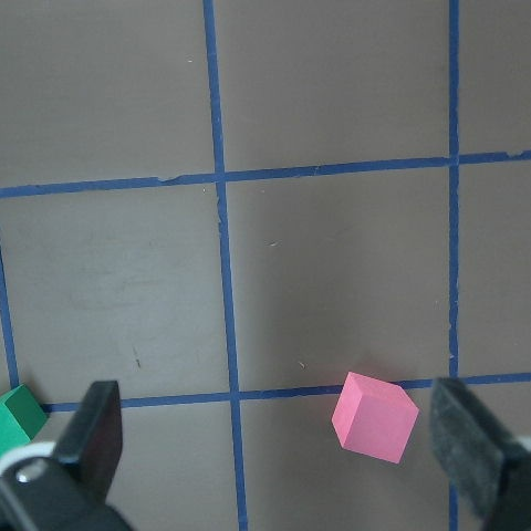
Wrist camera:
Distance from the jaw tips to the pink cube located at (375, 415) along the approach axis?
31.2 cm.
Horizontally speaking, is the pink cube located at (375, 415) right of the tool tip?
Yes.
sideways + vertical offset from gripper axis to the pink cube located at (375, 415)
11.4 cm right, then 17.4 cm down.
